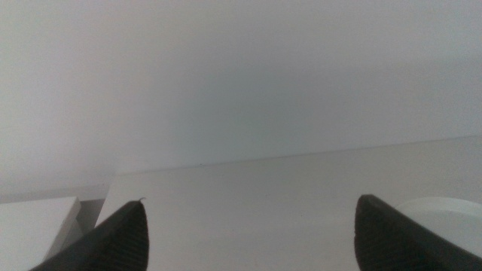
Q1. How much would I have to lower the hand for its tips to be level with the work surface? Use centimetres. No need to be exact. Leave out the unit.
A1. 30

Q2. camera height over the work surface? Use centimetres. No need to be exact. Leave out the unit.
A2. 38

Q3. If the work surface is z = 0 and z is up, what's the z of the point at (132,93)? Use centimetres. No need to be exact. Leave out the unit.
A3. 17

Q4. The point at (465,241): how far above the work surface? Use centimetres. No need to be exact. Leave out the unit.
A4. 0

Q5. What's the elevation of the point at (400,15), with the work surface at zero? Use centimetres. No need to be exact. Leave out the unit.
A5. 26

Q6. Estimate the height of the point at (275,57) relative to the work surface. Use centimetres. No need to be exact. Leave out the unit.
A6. 21

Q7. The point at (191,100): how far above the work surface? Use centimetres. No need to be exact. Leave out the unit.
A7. 15

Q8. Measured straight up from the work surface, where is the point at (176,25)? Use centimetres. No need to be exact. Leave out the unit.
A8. 28

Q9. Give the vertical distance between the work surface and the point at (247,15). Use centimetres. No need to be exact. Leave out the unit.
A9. 29

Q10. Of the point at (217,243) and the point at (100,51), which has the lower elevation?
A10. point at (217,243)

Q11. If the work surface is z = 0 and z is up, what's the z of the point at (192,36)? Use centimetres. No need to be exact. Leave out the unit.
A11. 26

